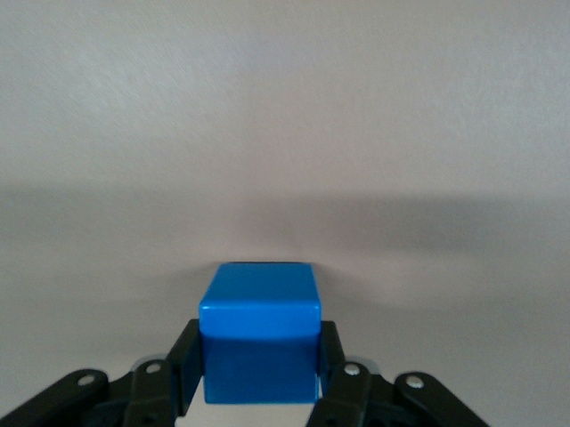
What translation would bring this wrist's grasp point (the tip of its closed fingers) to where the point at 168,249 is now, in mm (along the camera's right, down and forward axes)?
(-55, -40, 28)

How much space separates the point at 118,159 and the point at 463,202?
187 mm

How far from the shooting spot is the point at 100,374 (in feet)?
0.367

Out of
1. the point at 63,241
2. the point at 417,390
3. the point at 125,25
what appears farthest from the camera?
the point at 63,241

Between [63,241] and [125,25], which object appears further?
[63,241]

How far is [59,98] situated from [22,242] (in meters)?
0.083

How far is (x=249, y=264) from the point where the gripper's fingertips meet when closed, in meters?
0.041

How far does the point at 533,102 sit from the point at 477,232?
0.237 ft

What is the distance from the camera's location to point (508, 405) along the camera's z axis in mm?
212

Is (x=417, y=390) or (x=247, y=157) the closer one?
(x=417, y=390)

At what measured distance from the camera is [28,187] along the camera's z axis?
18.5 cm

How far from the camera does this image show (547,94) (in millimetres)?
175

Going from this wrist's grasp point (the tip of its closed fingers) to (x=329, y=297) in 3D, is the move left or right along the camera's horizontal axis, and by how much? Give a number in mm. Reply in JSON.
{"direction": "right", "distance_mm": 35}

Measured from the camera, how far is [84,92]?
175 millimetres

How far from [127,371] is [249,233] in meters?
0.116

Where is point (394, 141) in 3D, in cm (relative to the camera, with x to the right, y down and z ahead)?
(5.6, -3.8, 18.0)

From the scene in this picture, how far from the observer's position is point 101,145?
0.592ft

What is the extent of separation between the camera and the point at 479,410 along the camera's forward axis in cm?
21.3

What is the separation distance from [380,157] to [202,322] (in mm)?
119

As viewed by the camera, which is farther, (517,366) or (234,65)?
(517,366)

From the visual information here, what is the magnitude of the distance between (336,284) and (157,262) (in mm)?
102

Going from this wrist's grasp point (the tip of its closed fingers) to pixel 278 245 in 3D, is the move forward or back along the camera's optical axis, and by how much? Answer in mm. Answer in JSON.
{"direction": "forward", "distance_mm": 28}

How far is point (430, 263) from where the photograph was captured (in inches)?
7.62

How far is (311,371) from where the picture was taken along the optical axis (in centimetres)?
14.7

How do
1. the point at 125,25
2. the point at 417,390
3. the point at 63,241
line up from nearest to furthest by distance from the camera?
the point at 417,390 < the point at 125,25 < the point at 63,241

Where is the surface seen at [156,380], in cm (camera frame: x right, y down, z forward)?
(-4.2, 5.3, 11.0)

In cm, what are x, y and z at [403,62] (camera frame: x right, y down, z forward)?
(5.8, -7.6, 17.2)
